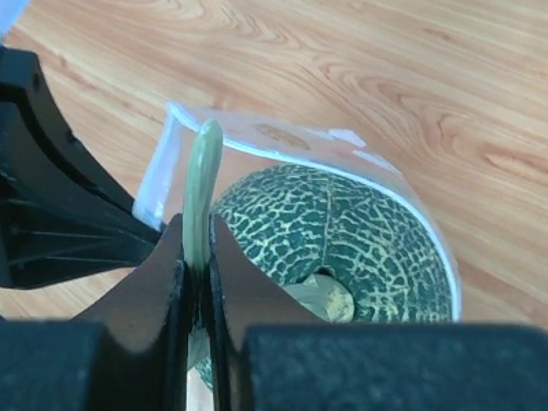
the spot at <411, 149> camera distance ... 18.2 inches
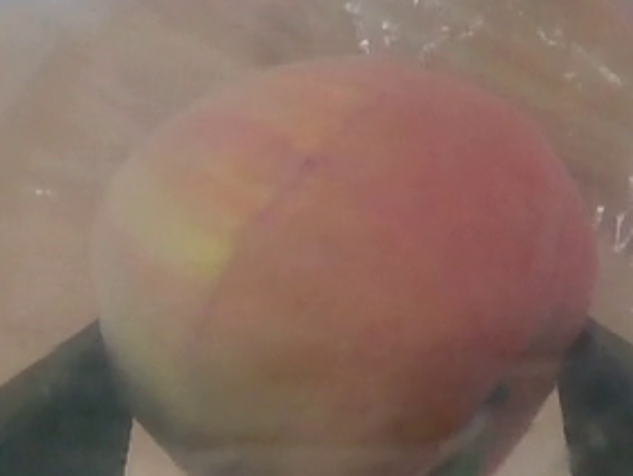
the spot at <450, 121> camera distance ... 4.5 inches
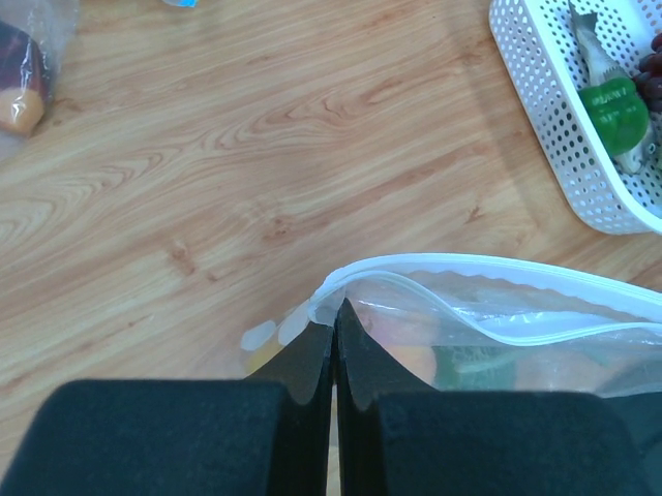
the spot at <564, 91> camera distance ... 13.7 inches
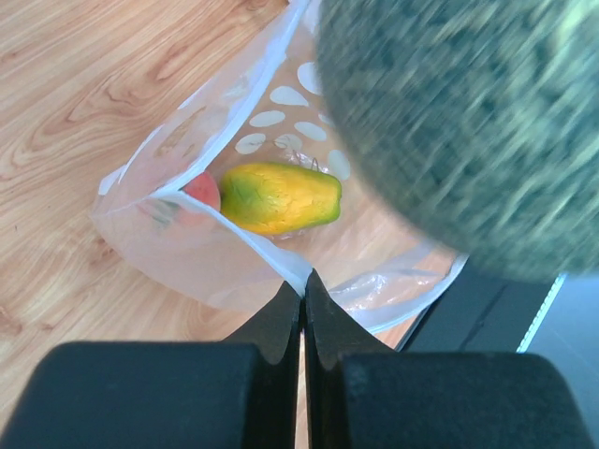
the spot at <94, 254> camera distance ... 12.0 inches
